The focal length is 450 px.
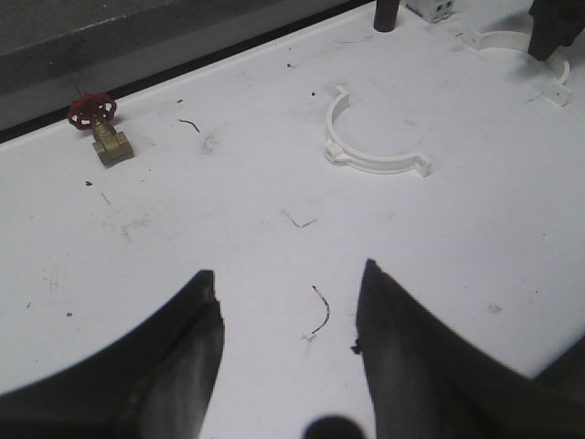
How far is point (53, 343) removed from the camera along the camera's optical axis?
1.176 feet

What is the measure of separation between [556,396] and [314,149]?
16.73 inches

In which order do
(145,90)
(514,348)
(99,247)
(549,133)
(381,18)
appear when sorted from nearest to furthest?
1. (514,348)
2. (99,247)
3. (549,133)
4. (145,90)
5. (381,18)

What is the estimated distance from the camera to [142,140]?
497 millimetres

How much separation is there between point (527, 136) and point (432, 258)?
7.81 inches

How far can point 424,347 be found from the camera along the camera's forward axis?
0.269 feet

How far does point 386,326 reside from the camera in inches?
4.01

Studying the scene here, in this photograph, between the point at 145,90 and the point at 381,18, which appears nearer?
the point at 145,90

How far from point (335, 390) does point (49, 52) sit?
1.390 ft

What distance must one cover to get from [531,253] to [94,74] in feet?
1.60

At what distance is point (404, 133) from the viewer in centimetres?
49.6

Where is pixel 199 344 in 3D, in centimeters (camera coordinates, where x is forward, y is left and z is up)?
(9.9, 2.1, -3.2)

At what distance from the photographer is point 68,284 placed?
1.277 feet

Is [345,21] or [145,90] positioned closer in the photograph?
[145,90]

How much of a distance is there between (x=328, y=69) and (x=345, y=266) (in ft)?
0.93

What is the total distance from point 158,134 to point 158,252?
155 millimetres

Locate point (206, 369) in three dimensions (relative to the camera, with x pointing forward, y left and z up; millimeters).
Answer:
(105, 20, -39)

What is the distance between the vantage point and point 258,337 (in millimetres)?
357

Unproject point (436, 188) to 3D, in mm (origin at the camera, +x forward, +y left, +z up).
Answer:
(447, -142, 10)

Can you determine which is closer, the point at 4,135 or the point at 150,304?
the point at 150,304

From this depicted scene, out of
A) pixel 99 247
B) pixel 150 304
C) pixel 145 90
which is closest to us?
pixel 150 304

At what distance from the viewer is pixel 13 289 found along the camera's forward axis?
38.8 cm

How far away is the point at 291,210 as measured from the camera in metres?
0.43
